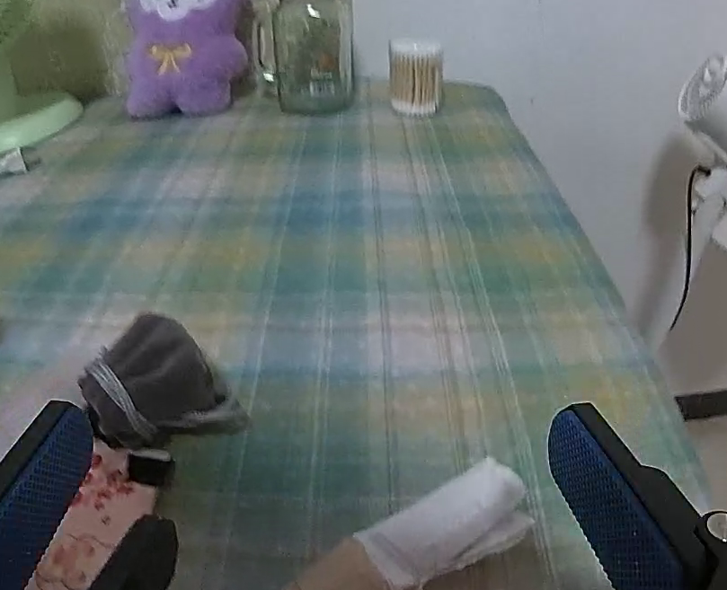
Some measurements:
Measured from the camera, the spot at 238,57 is 21.7 in away.
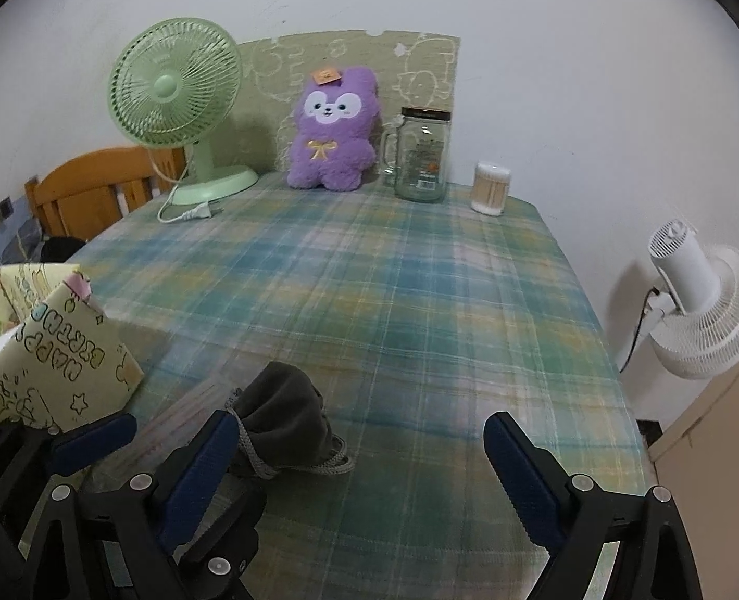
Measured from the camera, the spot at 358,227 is 14.9 in away.
